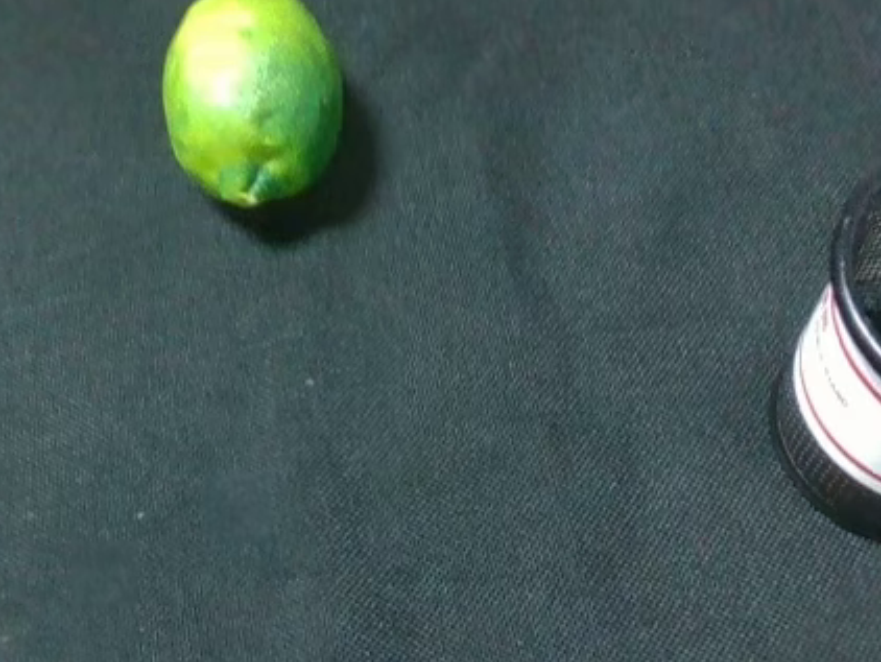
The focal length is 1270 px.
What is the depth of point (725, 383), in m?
0.42
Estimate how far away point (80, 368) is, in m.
0.44
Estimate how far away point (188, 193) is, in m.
0.47
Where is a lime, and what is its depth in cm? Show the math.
Location: (251, 95)
Edge pixels: (161, 96), (345, 96)
Span in pixels = 345 − 161 = 184 px
Actual span ≈ 6.3 cm
Depth = focal length × actual span ÷ span in pixels = 1270 × 6.3 ÷ 184 = 43.5 cm
